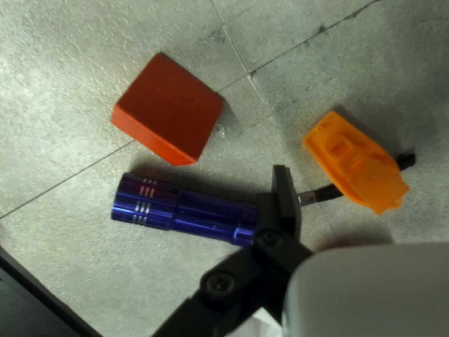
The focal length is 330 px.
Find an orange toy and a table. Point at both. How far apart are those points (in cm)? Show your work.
Orange toy: pixel (356, 163), depth ≈ 15.6 cm
Table: pixel (35, 112), depth ≈ 16.3 cm
Gap across the image ≈ 15.6 cm
Depth gap = 16.3 − 15.6 = 0.7 cm
Total distance = √(gap across the image² + depth gap²) = √(15.6² + 0.7²) = 15.6 cm
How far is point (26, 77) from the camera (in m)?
0.156
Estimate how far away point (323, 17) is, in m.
0.158
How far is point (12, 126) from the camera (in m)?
0.164
